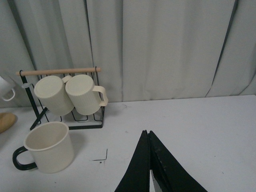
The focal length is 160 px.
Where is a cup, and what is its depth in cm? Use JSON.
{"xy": [50, 147], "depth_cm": 32.9}
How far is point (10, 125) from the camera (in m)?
0.527
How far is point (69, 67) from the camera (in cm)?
53.2
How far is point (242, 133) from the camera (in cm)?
47.5
